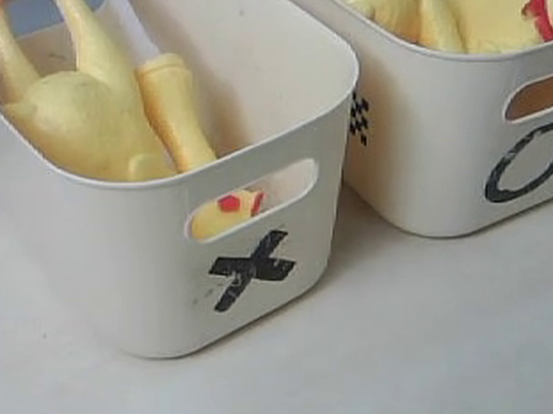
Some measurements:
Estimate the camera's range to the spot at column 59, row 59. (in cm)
60.2 cm

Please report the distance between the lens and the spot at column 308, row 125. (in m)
0.434 m

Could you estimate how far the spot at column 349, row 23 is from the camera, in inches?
20.3 in

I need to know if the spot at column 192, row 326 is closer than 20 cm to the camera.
No

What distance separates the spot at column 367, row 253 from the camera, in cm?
57.5 cm

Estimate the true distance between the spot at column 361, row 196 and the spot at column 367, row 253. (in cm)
5.0 cm

